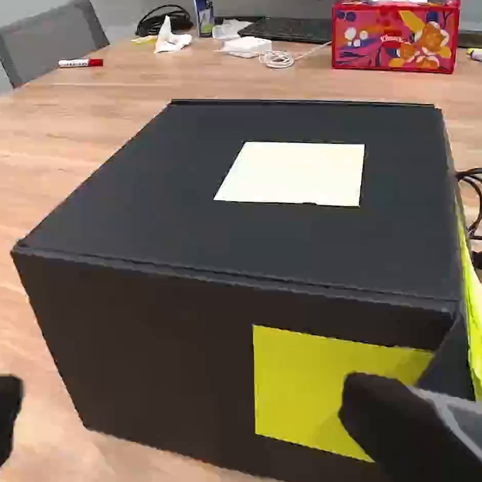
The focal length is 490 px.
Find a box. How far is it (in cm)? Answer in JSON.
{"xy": [159, 334], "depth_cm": 24.6}
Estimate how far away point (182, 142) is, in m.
0.34
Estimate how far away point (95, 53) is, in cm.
134.8
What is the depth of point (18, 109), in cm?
99.8
